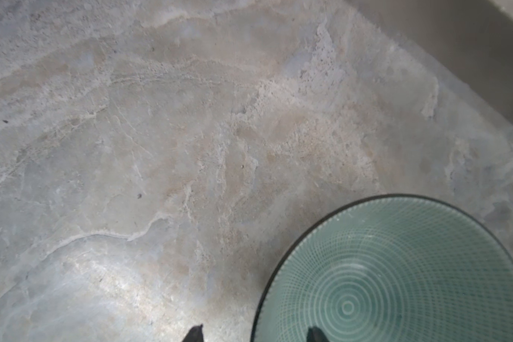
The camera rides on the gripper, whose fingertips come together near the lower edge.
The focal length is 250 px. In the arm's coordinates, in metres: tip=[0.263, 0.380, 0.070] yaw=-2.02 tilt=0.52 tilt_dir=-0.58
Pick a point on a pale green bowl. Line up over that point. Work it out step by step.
Pale green bowl: pixel (399, 275)
Going straight down, the gripper lands at: (252, 340)
Offset right in the image ≈ 0.083 m
Offset up in the image ≈ 0.012 m
Image right, in the arm's axes = (cos(yaw), sin(yaw)) = (cos(-2.02), sin(-2.02)) = (-0.434, -0.901)
Image up, in the arm's axes = (-sin(yaw), cos(yaw)) = (0.901, -0.434)
Move = offset right · image right + offset up · image up = 0.083 · (-0.434, -0.901) + 0.012 · (0.901, -0.434) = (-0.025, -0.080) m
Target = tip + move = (0.263, 0.380) + (-0.025, -0.080) = (0.238, 0.300) m
Distance to move = √((-0.025)² + (-0.080)²) = 0.084 m
Lined up before moving (within 0.02 m)? 0.084 ≥ 0.02, so no
